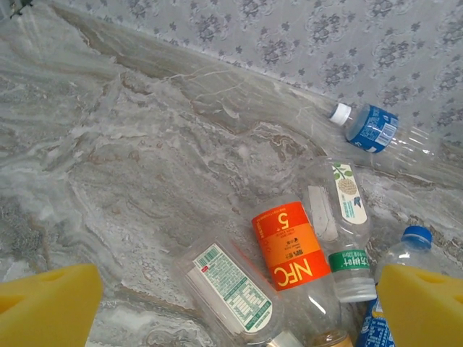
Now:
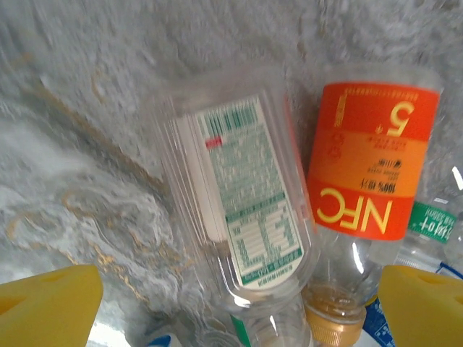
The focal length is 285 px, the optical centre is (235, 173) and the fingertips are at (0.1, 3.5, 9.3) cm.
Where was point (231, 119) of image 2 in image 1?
[208, 256]
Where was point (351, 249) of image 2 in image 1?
[308, 298]
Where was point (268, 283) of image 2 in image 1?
[261, 325]
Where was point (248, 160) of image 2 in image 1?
[222, 269]
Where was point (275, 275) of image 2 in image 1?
[262, 319]
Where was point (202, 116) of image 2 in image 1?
[196, 260]
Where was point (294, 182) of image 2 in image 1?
[248, 271]
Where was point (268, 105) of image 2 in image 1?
[221, 244]
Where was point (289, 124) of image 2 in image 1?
[235, 247]
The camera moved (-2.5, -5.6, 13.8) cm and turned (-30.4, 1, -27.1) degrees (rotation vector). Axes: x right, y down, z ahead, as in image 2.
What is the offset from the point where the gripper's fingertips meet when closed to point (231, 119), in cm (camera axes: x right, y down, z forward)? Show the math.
Match in image 1: (208, 256)
Lens distortion: small
Without the rotation = (208, 256) rotated by (30.4, -1, 27.1) degrees = (204, 84)
Disparity in y = 84 − 119 = -35 px
Pixels from centre = 84 − 173 = -89 px
Depth = (focal length × move down − pixels from centre × move ahead) / disparity = (285 × (-5.6) − (-89) × 13.8) / (-35) = (-1596 − (-1228.2)) / (-35) = -367.8 / (-35) = 10.5 cm
Right of the camera = (x − centre x) × depth / focal length = (231 − 235) × 10.5 / 285 = -0.1 cm
Down from the camera = (y − centre y) × depth / focal length = (119 − 173) × 10.5 / 285 = -2.0 cm
Offset = (right, down, depth) − fingertips = (-0.1, -2.0, 10.5) − (0.1, 3.5, 9.3) = (-0.2, -5.5, 1.2) cm
Between the fingers? no
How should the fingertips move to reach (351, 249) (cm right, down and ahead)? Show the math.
Match in image 1: (308, 298)
Lens distortion: small
Without the rotation = (308, 298) rotated by (30.4, -1, 27.1) degrees = (271, 161)
Disparity in y = 161 − 249 = -88 px
Pixels from centre = 161 − 173 = -12 px
Depth = (focal length × move down − pixels from centre × move ahead) / disparity = (285 × (-5.6) − (-12) × 13.8) / (-88) = (-1596 − (-165.6)) / (-88) = -1430.4 / (-88) = 16.3 cm
Right of the camera = (x − centre x) × depth / focal length = (351 − 235) × 16.3 / 285 = 6.6 cm
Down from the camera = (y − centre y) × depth / focal length = (249 − 173) × 16.3 / 285 = 4.3 cm
Offset = (right, down, depth) − fingertips = (6.6, 4.3, 16.3) − (0.1, 3.5, 9.3) = (6.5, 0.8, 7.0) cm
Between the fingers? no
